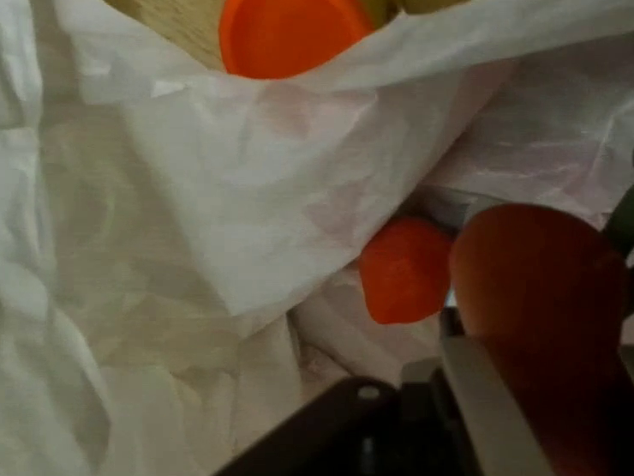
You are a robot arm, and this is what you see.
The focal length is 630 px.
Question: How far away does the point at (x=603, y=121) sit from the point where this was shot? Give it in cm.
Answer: About 21.4 cm.

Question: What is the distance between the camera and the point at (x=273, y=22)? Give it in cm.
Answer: About 20.2 cm.

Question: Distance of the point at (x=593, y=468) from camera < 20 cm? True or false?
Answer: True.

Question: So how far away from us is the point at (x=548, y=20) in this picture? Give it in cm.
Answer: About 16.1 cm.

